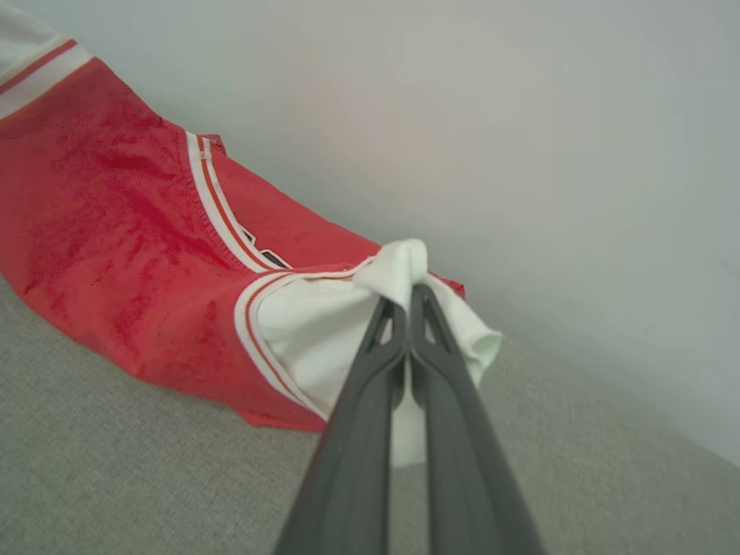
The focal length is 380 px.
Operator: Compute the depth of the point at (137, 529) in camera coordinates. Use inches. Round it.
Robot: 7 in
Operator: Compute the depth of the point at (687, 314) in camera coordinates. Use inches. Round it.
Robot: 14 in
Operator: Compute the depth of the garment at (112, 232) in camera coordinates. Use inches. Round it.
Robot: 11 in
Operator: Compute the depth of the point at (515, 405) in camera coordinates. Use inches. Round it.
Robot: 10 in
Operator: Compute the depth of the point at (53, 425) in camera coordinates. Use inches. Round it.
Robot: 7 in
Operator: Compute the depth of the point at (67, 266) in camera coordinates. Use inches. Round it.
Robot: 10 in
